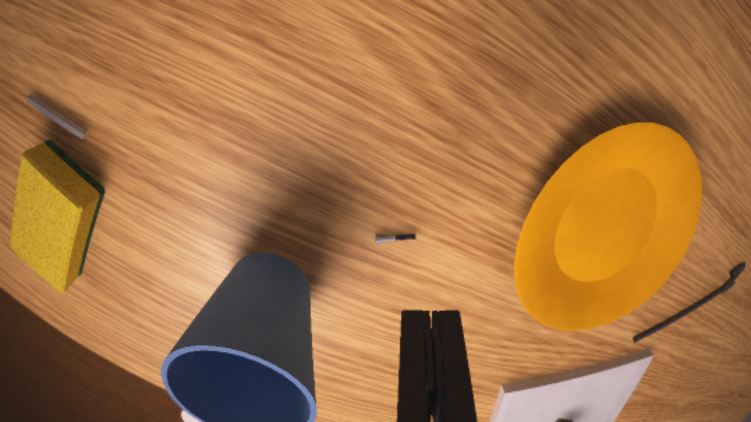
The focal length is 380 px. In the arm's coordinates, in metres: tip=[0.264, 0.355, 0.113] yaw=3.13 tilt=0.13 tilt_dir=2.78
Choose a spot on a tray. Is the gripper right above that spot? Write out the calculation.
Tray: pixel (563, 403)
Where the gripper would land: (408, 237)
Offset right in the image ≈ 0.163 m
Offset up in the image ≈ -0.211 m
Image right, in the arm's axes = (cos(yaw), sin(yaw)) = (cos(3.13), sin(3.13)) = (-1.000, 0.012)
Image up, in the arm's axes = (-sin(yaw), cos(yaw)) = (-0.012, -1.000)
Move = offset right × image right + offset up × image up = 0.163 × (-1.000, 0.012) + (-0.211) × (-0.012, -1.000) = (-0.160, 0.213) m
New position = tip + move = (0.264, 0.355) + (-0.160, 0.213) = (0.104, 0.568) m
Distance to move = √((-0.160)² + 0.213²) = 0.266 m
Lined up (within 0.02 m)? 0.266 ≥ 0.02, so no
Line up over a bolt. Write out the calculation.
Bolt: pixel (389, 238)
Where the gripper would land: (408, 237)
Offset right in the image ≈ -0.011 m
Offset up in the image ≈ 0.002 m
Image right, in the arm's axes = (cos(yaw), sin(yaw)) = (cos(3.13), sin(3.13)) = (-1.000, 0.012)
Image up, in the arm's axes = (-sin(yaw), cos(yaw)) = (-0.012, -1.000)
Move = offset right × image right + offset up × image up = -0.011 × (-1.000, 0.012) + 0.002 × (-0.012, -1.000) = (0.011, -0.002) m
New position = tip + move = (0.264, 0.355) + (0.011, -0.002) = (0.275, 0.353) m
Distance to move = √(0.011² + (-0.002)²) = 0.011 m
Lined up before moving (within 0.02 m)? 0.011 < 0.02, so yes
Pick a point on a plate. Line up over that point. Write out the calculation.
Plate: pixel (609, 227)
Where the gripper would land: (408, 237)
Offset right in the image ≈ 0.141 m
Offset up in the image ≈ 0.000 m
Image right, in the arm's axes = (cos(yaw), sin(yaw)) = (cos(3.13), sin(3.13)) = (-1.000, 0.012)
Image up, in the arm's axes = (-sin(yaw), cos(yaw)) = (-0.012, -1.000)
Move = offset right × image right + offset up × image up = 0.141 × (-1.000, 0.012) + 0.000 × (-0.012, -1.000) = (-0.141, 0.002) m
New position = tip + move = (0.264, 0.355) + (-0.141, 0.002) = (0.123, 0.357) m
Distance to move = √((-0.141)² + 0.002²) = 0.141 m
Lined up before moving (within 0.02 m)? 0.141 ≥ 0.02, so no
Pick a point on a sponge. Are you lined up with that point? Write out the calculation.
Sponge: pixel (55, 213)
Where the gripper would land: (408, 237)
Offset right in the image ≈ -0.224 m
Offset up in the image ≈ 0.030 m
Image right, in the arm's axes = (cos(yaw), sin(yaw)) = (cos(3.13), sin(3.13)) = (-1.000, 0.012)
Image up, in the arm's axes = (-sin(yaw), cos(yaw)) = (-0.012, -1.000)
Move = offset right × image right + offset up × image up = -0.224 × (-1.000, 0.012) + 0.030 × (-0.012, -1.000) = (0.224, -0.033) m
New position = tip + move = (0.264, 0.355) + (0.224, -0.033) = (0.488, 0.322) m
Distance to move = √(0.224² + (-0.033)²) = 0.226 m
Lined up (within 0.02 m)? 0.226 ≥ 0.02, so no
